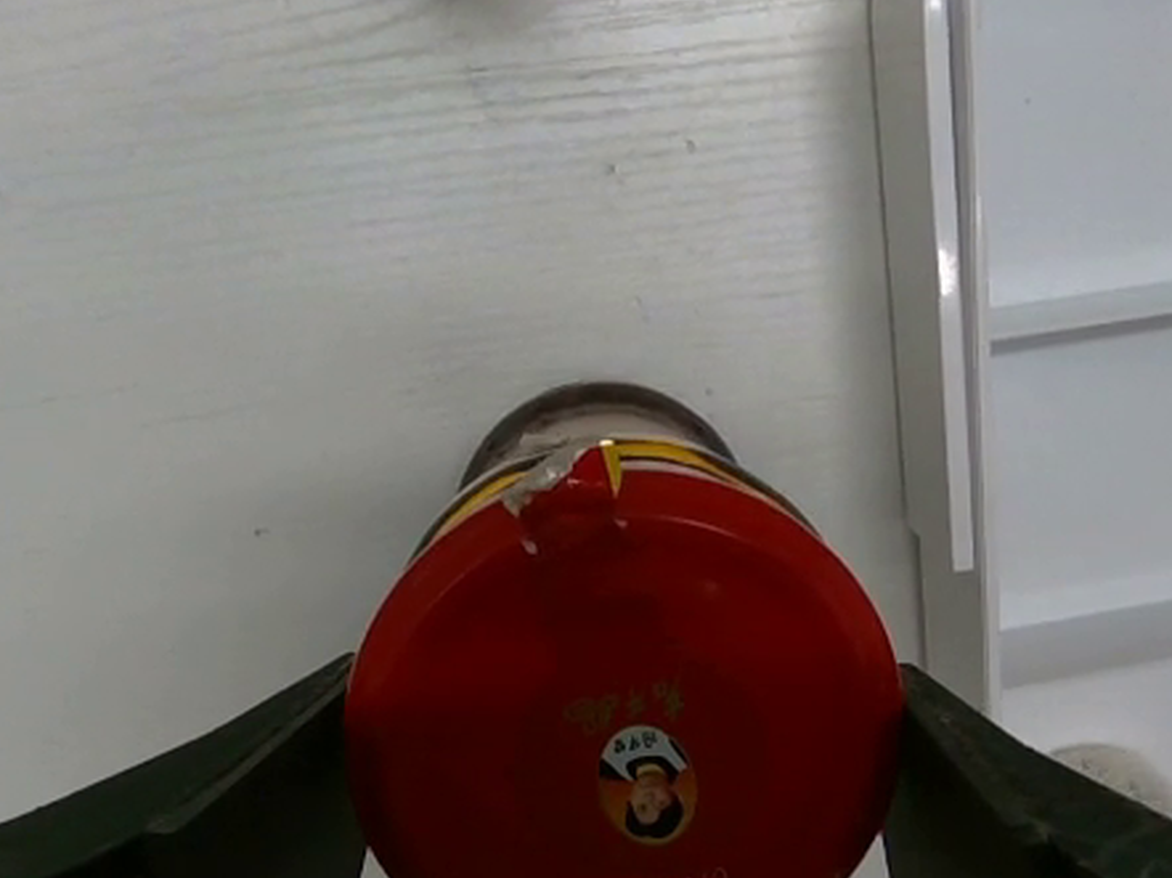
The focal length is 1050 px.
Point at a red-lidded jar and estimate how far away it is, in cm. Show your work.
Location: (627, 688)
Opposite edges: (411, 566), (854, 862)
Size in the image = sqrt((854 - 411)**2 + (862 - 566)**2) = 533 px
Actual size ~ 6.3 cm
Distance = focal length * actual size / size in the image = 1050 * 6.3 / 533 = 12.4 cm
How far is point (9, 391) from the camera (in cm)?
23.1
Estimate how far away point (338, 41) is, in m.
0.218
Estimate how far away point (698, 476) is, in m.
0.113
